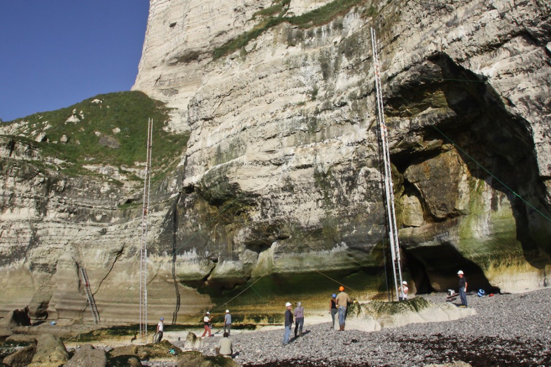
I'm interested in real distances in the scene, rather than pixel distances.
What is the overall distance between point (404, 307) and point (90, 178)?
2334 cm

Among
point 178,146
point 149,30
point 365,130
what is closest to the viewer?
point 365,130

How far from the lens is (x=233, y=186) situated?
18953mm

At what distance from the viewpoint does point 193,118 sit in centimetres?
2358

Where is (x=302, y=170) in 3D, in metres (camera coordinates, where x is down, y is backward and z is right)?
(-0.48, -17.59, 1.00)

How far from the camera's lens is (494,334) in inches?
377

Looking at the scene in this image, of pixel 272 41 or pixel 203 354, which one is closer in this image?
pixel 203 354

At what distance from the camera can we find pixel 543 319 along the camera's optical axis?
9797 millimetres

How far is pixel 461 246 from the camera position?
14906 millimetres

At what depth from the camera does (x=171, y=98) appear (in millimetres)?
44594

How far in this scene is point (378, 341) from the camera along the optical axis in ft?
34.5

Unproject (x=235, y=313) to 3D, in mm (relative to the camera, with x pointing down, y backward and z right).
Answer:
(5394, -19781, -1654)

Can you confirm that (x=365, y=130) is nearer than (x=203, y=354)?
No

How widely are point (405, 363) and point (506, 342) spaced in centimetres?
199

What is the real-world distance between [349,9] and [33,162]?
20606mm

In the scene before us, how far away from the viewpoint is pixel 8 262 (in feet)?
83.5

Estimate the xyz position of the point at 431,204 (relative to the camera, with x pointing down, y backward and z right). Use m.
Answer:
(0.70, -16.08, 5.24)

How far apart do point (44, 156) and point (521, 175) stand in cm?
2742

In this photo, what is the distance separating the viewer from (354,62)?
18.3m

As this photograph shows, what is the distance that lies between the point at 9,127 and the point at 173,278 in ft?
83.5

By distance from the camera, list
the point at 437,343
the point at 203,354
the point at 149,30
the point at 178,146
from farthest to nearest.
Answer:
the point at 149,30
the point at 178,146
the point at 203,354
the point at 437,343

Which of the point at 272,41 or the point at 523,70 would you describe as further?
the point at 272,41

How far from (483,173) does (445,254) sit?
114 inches
